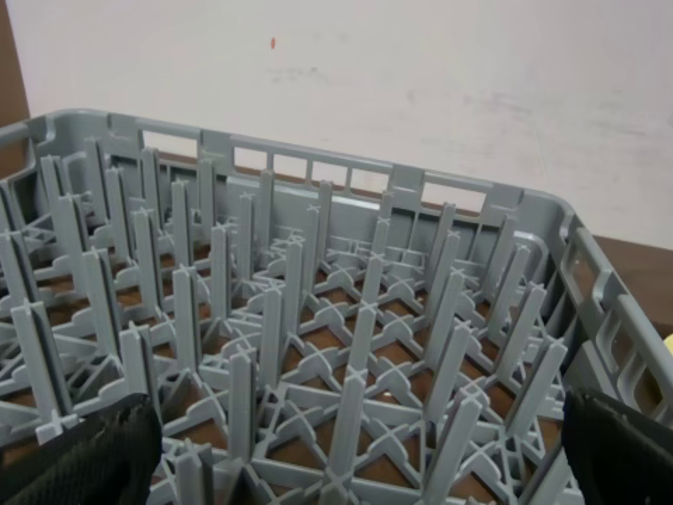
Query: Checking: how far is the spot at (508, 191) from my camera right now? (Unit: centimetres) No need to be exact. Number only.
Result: 42
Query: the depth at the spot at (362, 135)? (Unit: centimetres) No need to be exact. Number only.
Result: 58
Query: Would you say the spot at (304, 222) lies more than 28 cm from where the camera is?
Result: Yep.
